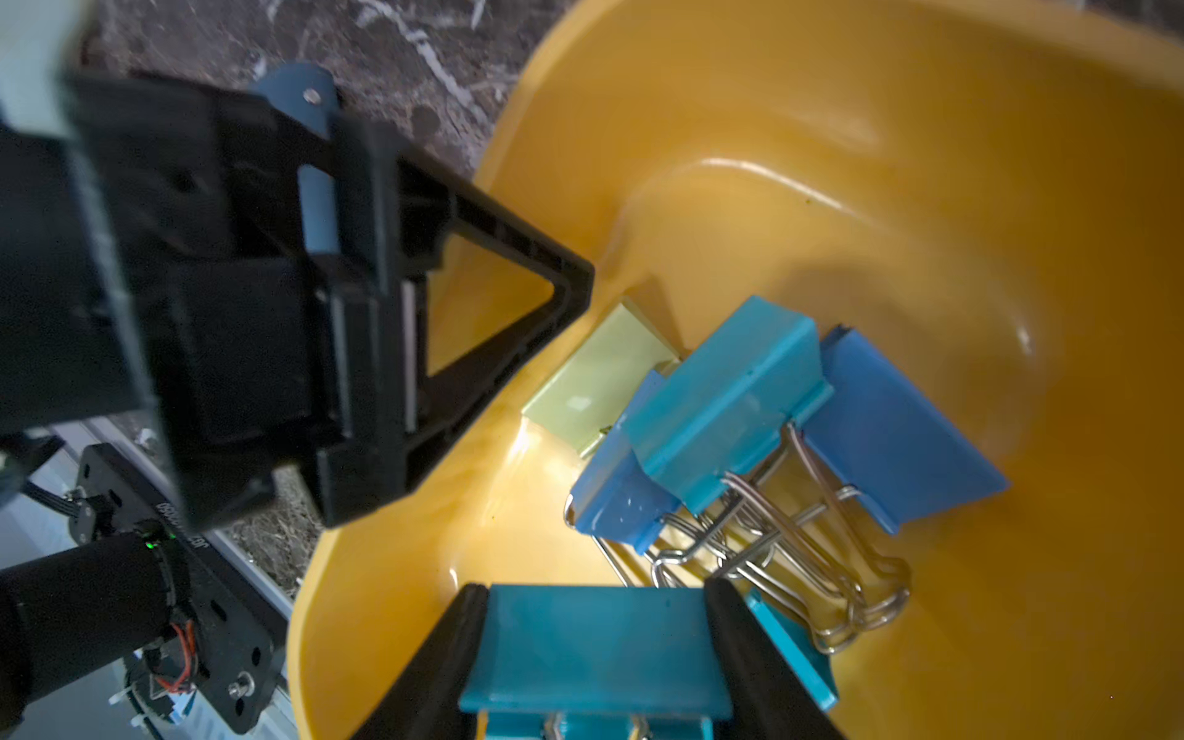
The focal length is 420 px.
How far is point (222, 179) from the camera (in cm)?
6.5
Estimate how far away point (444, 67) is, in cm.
18.0
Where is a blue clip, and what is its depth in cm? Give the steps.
Location: (882, 435)
Endpoints: (845, 482), (927, 400)
Span in pixels = sqrt((927 - 845)**2 + (482 - 400)**2) = 116 px
Real span ~ 3.0 cm
Distance from the camera = focal length * real span / span in pixels = 420 * 3.0 / 116 = 10.9 cm
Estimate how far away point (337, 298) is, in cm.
6.6
